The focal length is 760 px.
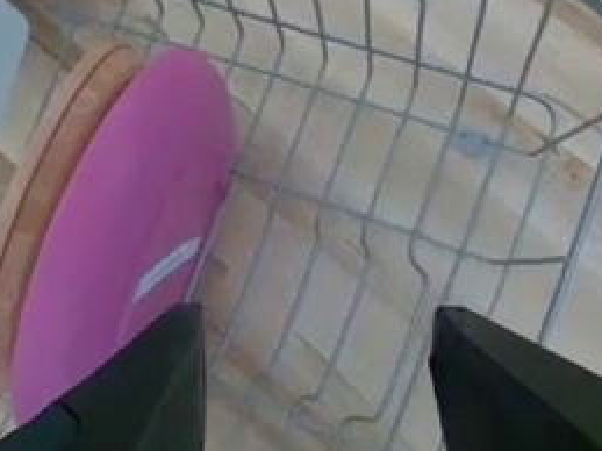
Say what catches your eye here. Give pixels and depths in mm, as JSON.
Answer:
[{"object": "rack", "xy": [431, 94], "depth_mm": 444}]

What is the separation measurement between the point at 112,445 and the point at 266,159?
1.298 ft

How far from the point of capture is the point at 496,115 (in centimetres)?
43.5

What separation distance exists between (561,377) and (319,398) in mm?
359

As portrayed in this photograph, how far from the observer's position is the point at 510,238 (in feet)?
1.40

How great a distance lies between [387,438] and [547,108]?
0.666 feet

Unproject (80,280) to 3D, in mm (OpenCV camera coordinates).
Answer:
(-85, 21, 283)

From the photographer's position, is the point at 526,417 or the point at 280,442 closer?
the point at 526,417

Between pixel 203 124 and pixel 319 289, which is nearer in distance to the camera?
pixel 203 124

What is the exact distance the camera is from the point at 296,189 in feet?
1.48

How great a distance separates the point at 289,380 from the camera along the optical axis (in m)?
0.44

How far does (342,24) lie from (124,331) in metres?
0.24

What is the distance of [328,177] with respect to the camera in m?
0.45

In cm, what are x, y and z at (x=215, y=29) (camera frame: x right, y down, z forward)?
(-5.5, -12.4, 47.3)

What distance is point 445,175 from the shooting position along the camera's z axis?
43.7 centimetres

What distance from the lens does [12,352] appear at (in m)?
0.31

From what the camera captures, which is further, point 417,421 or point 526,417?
point 417,421

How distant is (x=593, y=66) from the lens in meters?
0.43
